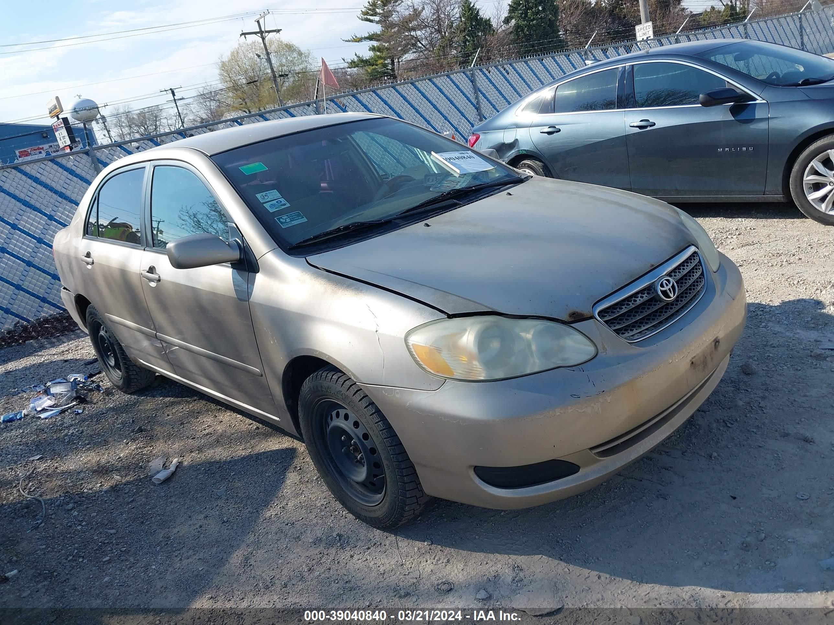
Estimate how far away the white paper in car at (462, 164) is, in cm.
401.2
